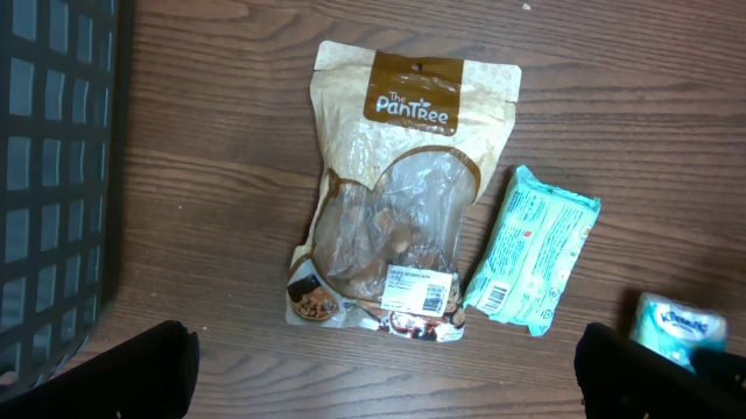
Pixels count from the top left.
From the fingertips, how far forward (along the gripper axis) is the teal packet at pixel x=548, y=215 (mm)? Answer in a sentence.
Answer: Along the tool axis, the teal packet at pixel x=548, y=215 sits beyond the tool tip by 190 mm.
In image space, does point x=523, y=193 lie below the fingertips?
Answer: No.
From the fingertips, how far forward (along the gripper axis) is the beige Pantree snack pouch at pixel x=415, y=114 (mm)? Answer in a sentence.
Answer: Along the tool axis, the beige Pantree snack pouch at pixel x=415, y=114 sits beyond the tool tip by 212 mm.
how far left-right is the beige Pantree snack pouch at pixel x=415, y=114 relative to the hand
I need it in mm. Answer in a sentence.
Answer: The left/right displacement of the beige Pantree snack pouch at pixel x=415, y=114 relative to the tool tip is 30 mm right.
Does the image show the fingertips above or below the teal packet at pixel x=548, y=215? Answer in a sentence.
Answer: In the image, the fingertips are below the teal packet at pixel x=548, y=215.
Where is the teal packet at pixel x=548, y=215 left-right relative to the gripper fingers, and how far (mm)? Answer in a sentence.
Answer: To line the gripper up with the teal packet at pixel x=548, y=215, it needs to move 134 mm right.
